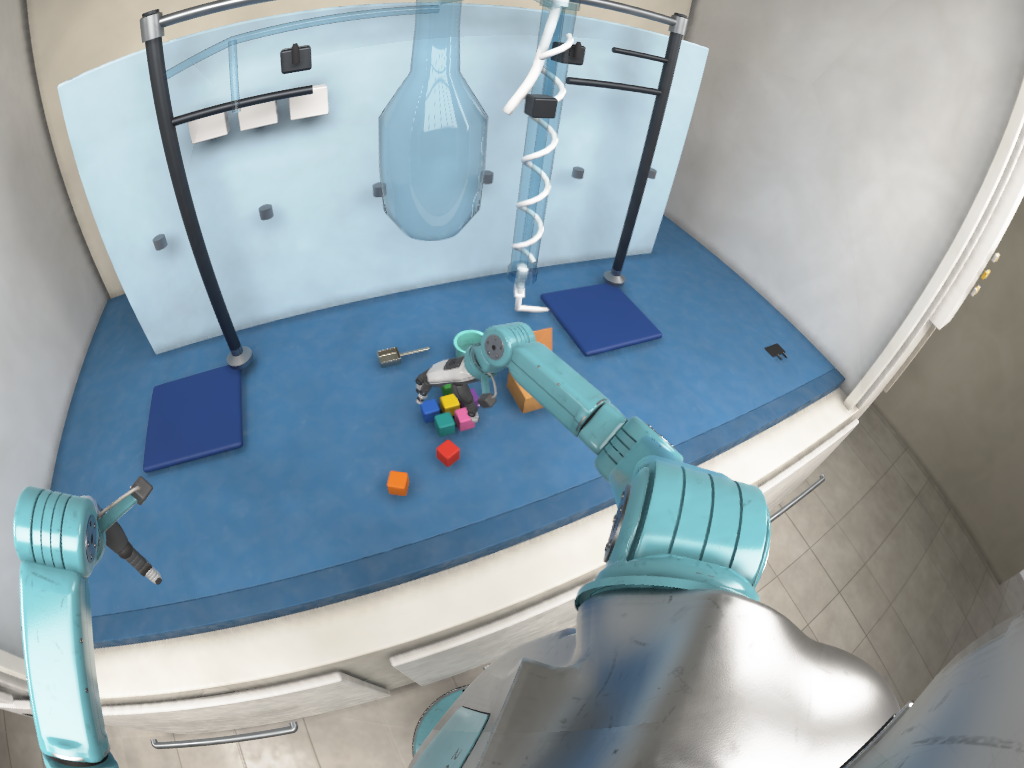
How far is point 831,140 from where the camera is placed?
3.664 ft

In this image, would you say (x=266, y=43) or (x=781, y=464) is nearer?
(x=266, y=43)

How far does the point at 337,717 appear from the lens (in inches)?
47.20

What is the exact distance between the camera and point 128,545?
33.6cm

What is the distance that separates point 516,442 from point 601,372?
13.74 inches

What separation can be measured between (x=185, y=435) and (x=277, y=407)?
0.863ft

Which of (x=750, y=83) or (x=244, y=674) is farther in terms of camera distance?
(x=750, y=83)

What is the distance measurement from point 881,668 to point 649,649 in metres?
2.49

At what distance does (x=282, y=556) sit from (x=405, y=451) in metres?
0.37

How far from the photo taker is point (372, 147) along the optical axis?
100.6cm

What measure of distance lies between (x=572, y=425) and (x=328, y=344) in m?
0.86

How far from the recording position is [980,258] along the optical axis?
2.494ft

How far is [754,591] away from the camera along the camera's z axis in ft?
0.67

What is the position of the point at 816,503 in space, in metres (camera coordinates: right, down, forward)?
(1.696, 0.666, 2.008)

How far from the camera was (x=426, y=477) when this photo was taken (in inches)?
37.31

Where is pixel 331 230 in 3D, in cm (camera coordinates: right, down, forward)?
(-50.7, -43.1, 112.7)

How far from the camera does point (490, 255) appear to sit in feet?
4.71

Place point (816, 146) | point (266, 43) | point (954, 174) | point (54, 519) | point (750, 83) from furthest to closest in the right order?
point (750, 83) → point (816, 146) → point (954, 174) → point (266, 43) → point (54, 519)

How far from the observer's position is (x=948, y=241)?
843 mm

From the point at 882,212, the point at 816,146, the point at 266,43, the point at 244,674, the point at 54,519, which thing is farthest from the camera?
the point at 816,146

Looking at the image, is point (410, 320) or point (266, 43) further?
point (410, 320)

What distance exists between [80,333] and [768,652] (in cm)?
188.1

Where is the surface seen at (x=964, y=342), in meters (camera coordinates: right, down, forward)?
(2.954, -0.271, 1.808)
